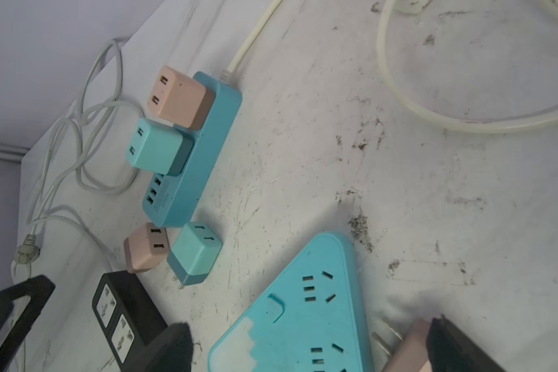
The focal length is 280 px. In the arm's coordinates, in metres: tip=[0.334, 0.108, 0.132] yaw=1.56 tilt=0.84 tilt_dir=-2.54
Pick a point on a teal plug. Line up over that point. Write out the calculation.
Teal plug: at (158, 150)
Going straight down, the gripper lands at: (395, 283)
Offset right in the picture: about -0.190 m
Offset up in the picture: about 0.105 m
Picture right, in the arm's axes = (cos(yaw), sin(yaw)) = (cos(1.56), sin(1.56)) = (0.011, 1.000)
Picture up, in the arm's axes = (-sin(yaw), cos(yaw)) = (-1.000, 0.011)
Move = offset right * picture right + offset up * picture up = -0.190 * (0.011, 1.000) + 0.105 * (-1.000, 0.011) = (-0.107, -0.189) m
Goal = tip + move = (0.334, 0.108) + (-0.107, -0.189) = (0.227, -0.081) m
Distance to move = sqrt((-0.107)^2 + (-0.189)^2) = 0.217 m
Already lined up (within 0.02 m)? 0.217 >= 0.02, so no
